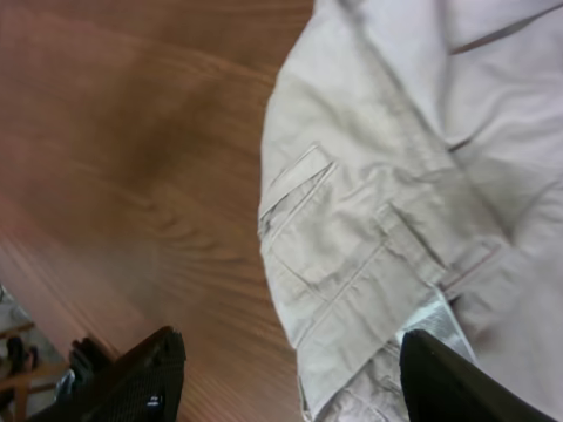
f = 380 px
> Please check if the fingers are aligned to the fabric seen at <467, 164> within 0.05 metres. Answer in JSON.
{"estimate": false}
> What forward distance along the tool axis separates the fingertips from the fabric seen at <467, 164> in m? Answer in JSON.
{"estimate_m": 0.159}
